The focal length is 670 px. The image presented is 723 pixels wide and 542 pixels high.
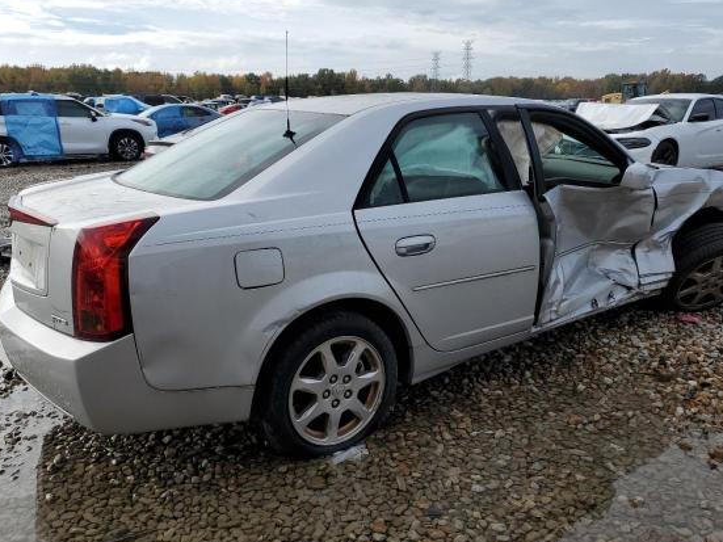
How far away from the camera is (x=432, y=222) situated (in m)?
3.06

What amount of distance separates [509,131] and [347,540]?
2213mm

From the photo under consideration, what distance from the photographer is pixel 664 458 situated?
297 centimetres

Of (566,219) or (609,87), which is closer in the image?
(566,219)

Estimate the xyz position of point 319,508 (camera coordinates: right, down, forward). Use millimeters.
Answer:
(-167, 947, 2643)

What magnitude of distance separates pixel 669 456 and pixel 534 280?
3.45 ft

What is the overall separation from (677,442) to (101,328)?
2.58 meters

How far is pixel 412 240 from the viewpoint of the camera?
2976mm

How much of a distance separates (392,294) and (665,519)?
4.59ft

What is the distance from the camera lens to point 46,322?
104 inches

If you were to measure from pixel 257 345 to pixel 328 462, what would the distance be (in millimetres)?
695

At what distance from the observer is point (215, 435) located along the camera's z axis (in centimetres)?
320

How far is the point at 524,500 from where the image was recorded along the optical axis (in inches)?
105

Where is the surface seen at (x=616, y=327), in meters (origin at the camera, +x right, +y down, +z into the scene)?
(1.71, 0.38, 4.47)

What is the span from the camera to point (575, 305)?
387 cm

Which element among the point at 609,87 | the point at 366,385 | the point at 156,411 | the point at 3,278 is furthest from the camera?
the point at 609,87

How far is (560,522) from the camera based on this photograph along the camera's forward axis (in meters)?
2.54

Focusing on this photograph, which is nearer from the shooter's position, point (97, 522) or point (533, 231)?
point (97, 522)

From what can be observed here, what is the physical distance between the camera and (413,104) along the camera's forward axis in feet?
10.7

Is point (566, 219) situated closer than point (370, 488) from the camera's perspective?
No

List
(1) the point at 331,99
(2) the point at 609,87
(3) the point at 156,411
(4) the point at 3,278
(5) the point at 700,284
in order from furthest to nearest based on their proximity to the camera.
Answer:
(2) the point at 609,87
(4) the point at 3,278
(5) the point at 700,284
(1) the point at 331,99
(3) the point at 156,411

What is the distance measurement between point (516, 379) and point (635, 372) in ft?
2.35

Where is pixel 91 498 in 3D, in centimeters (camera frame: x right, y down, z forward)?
(-111, 93, 274)
